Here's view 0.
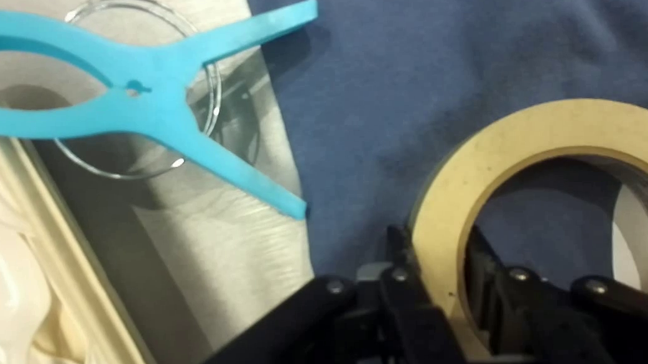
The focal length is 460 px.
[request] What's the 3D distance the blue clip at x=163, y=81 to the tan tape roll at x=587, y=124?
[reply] about 5.0 inches
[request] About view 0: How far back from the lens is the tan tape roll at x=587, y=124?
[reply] about 5.2 inches
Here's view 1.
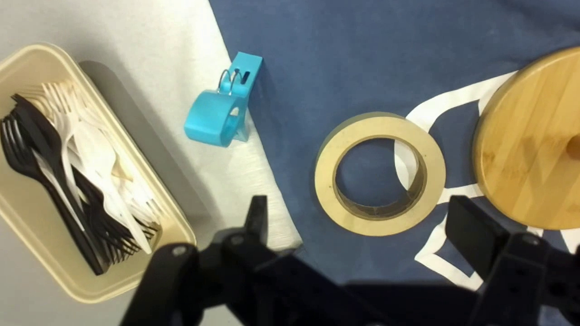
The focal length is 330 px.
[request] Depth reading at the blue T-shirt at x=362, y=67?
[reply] about 11.3 inches
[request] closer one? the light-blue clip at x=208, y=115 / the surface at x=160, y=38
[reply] the light-blue clip at x=208, y=115
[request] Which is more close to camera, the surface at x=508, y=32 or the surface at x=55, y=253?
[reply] the surface at x=508, y=32
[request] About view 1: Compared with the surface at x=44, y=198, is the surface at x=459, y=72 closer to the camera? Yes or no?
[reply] yes
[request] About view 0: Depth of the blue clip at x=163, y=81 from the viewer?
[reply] about 5.5 inches
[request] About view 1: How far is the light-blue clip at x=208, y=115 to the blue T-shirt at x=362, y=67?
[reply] about 6.1 inches
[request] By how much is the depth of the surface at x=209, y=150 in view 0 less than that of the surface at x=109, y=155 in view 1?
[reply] 6.6 inches
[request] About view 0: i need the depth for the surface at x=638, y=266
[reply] about 6.2 inches
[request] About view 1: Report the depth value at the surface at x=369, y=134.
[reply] about 11.1 inches
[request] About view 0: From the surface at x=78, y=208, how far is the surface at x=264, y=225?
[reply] about 3.1 inches
